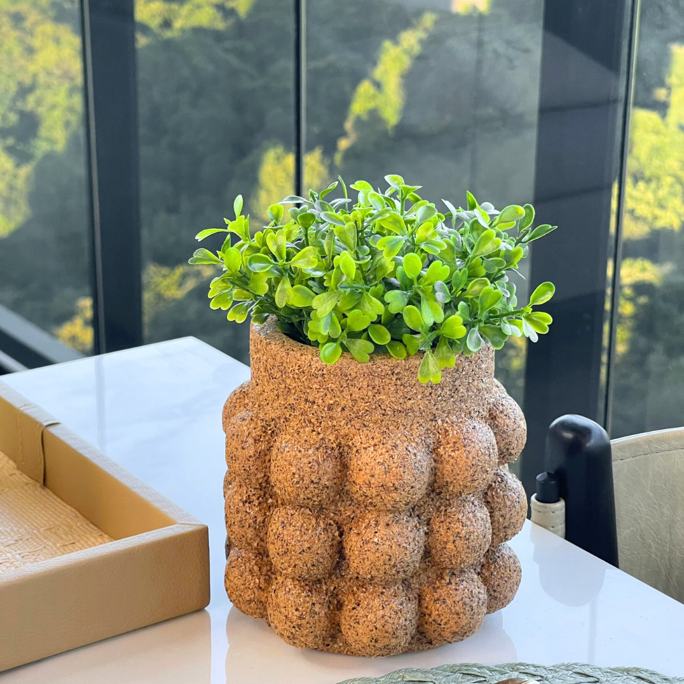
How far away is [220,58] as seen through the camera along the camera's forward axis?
2.40 metres

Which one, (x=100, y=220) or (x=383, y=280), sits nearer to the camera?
(x=383, y=280)

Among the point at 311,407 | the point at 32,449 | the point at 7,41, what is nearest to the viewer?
the point at 311,407

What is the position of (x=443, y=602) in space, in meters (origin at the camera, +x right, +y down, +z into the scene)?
(0.07, 0.19, 0.63)

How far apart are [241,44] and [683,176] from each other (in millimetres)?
1370

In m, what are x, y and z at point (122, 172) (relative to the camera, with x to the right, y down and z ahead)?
(-0.59, -0.46, 2.39)

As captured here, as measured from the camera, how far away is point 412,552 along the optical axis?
1.99ft

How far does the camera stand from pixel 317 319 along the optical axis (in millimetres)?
592

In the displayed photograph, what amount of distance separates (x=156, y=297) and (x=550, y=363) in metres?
1.22

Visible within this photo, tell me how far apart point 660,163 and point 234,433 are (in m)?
1.13

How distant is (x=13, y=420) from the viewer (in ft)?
3.00

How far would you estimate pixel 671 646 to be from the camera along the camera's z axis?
684 mm

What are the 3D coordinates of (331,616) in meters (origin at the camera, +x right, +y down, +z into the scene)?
(-0.01, 0.20, 0.64)

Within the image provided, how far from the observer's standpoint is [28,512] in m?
0.84

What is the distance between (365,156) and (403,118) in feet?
0.57

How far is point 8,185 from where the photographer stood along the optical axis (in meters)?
2.26

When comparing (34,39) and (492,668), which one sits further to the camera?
(34,39)

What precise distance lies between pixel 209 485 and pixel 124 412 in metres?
0.23

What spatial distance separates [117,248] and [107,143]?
0.28m

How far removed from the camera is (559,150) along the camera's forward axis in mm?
1628

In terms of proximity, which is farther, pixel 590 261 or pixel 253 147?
pixel 253 147

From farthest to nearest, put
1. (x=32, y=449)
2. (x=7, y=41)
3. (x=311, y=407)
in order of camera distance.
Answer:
(x=7, y=41) → (x=32, y=449) → (x=311, y=407)

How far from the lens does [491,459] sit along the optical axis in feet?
2.04
